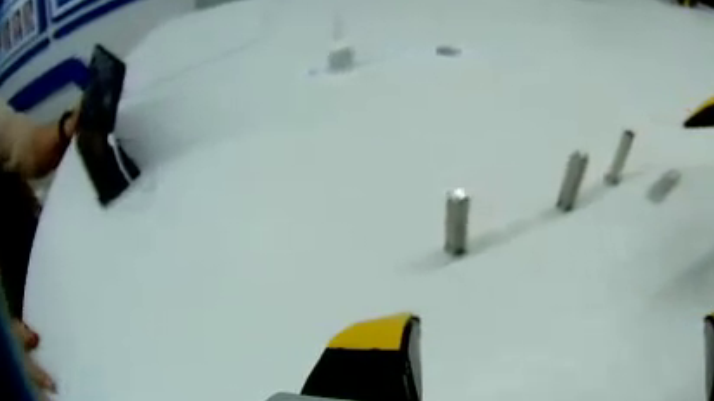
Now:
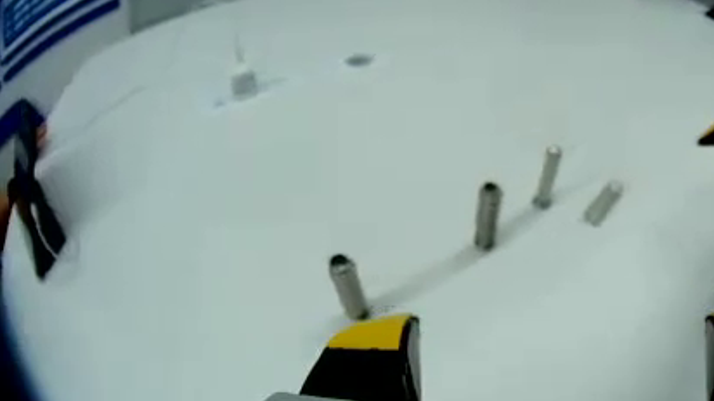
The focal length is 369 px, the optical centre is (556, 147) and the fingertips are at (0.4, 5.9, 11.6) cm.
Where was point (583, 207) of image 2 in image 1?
[646, 187]
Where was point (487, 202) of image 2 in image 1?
[573, 168]
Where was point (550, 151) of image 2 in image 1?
[628, 131]
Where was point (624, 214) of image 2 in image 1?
[680, 199]
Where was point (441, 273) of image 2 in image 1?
[530, 224]
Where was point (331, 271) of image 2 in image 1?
[448, 205]
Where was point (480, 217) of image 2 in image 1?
[565, 182]
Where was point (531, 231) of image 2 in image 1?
[603, 201]
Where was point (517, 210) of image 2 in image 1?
[593, 182]
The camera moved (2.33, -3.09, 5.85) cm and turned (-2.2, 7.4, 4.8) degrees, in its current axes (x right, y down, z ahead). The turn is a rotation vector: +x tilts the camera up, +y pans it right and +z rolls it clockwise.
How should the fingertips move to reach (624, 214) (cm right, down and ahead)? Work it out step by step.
In image 1: (680, 199)
Lens distortion: small
Corrected for the turn = (680, 199) rotated by (2.2, -7.4, -4.8) degrees = (632, 175)
Shift in y = 175 - 214 = -39 px
Pixels from centre = 175 - 147 = 28 px
Depth = (focal length * move down - pixels from centre * move ahead) / shift = (369 * (-3.09) - 28 * 5.85) / (-39) = (-1140.21 - 163.8) / (-39) = -1304.01 / (-39) = 33.4 cm
Right of the camera: about 6.3 cm
Down from the camera: about 6.2 cm
From the fingertips = (right, down, depth) - fingertips = (6.3, 6.2, 33.4) - (0.4, 5.9, 11.6) = (5.9, 0.3, 21.8) cm
Between the fingers? no
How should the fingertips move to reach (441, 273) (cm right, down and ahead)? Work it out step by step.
In image 1: (530, 224)
Lens distortion: too large to triangulate
Depth by eye: about 23.6 cm
Right of the camera: about -8.0 cm
Down from the camera: about 8.7 cm
From the fingertips = (right, down, depth) - fingertips = (-8.0, 8.7, 23.6) - (0.4, 5.9, 11.6) = (-8.4, 2.8, 12.0) cm
Between the fingers? no
